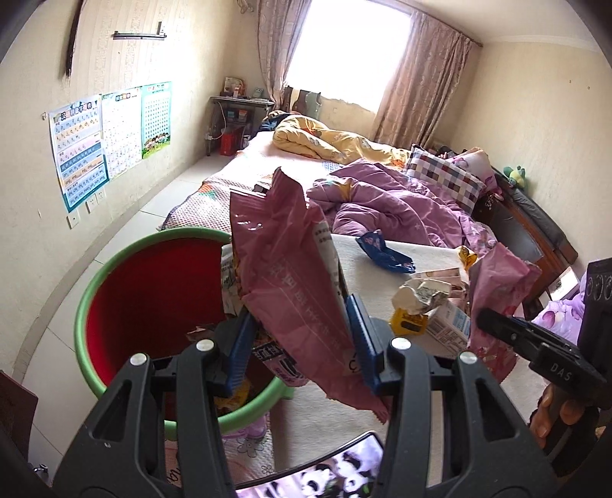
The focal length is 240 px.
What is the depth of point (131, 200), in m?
1.381
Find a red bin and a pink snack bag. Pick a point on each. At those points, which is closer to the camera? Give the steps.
Red bin: pixel (153, 307), depth ≈ 27.2 cm
Pink snack bag: pixel (291, 291), depth ≈ 10.2 cm
Comparison: 10.2 < 27.2
Closer to the camera: pink snack bag
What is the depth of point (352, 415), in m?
0.193
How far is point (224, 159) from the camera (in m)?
2.470
